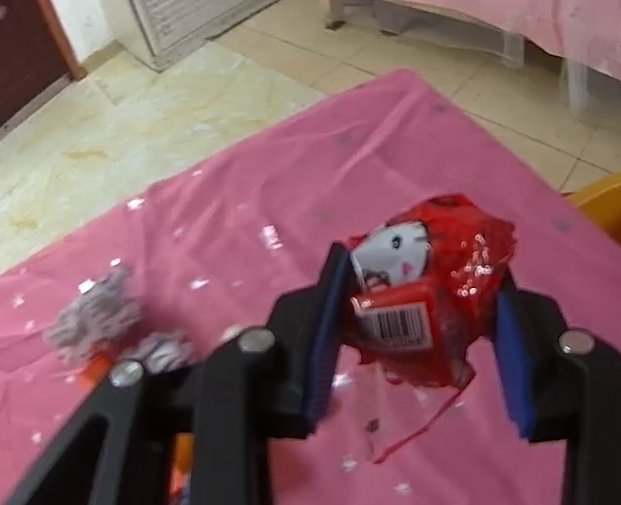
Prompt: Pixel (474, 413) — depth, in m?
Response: It's about 0.189 m away.

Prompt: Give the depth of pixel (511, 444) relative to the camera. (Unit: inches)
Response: It's roughly 6.9 in from the lens.

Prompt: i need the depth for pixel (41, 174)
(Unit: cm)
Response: I'd estimate 177.7 cm.

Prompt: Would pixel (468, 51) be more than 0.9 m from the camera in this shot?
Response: Yep

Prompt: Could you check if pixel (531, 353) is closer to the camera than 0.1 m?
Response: Yep

